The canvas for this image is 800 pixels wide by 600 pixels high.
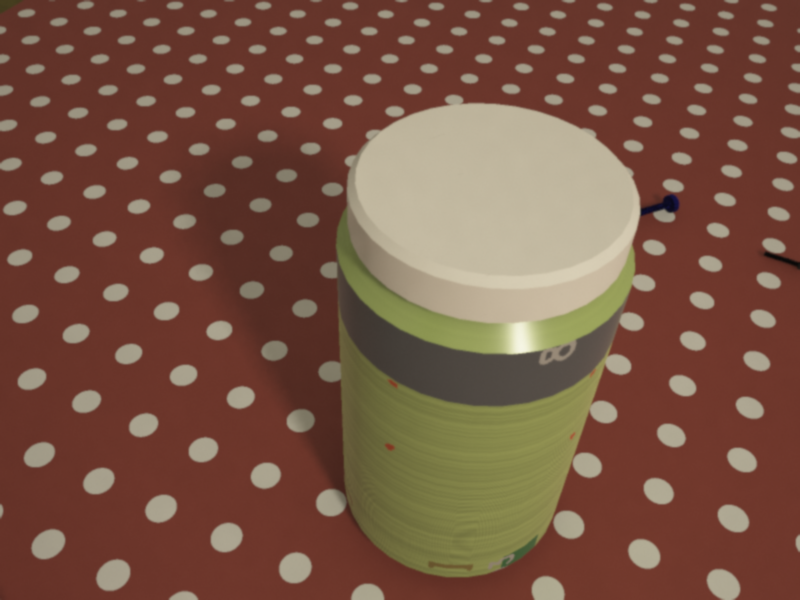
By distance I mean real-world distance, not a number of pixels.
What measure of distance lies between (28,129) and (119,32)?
116 millimetres

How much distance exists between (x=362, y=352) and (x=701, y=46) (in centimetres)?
43.6

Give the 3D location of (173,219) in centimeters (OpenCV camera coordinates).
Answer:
(-11.3, -4.0, 39.7)

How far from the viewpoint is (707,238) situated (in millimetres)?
399

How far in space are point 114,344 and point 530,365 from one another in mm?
216

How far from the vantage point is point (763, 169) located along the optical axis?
0.442 metres

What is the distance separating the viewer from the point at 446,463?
21.7 cm

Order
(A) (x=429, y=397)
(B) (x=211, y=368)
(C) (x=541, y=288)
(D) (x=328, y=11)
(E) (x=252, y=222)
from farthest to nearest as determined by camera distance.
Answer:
(D) (x=328, y=11), (E) (x=252, y=222), (B) (x=211, y=368), (A) (x=429, y=397), (C) (x=541, y=288)

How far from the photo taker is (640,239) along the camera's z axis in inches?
15.64

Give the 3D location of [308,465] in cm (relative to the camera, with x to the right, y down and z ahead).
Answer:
(-3.5, 6.3, 30.1)

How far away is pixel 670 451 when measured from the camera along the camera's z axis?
1.018 feet

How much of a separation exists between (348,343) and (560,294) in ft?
0.210

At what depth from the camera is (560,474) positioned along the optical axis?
24.4 centimetres

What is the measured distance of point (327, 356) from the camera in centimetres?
33.8

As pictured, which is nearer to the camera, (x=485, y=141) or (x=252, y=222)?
(x=485, y=141)

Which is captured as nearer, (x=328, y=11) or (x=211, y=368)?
(x=211, y=368)

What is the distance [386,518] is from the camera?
254 mm

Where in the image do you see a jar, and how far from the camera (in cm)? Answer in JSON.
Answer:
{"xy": [475, 326], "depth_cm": 18.2}
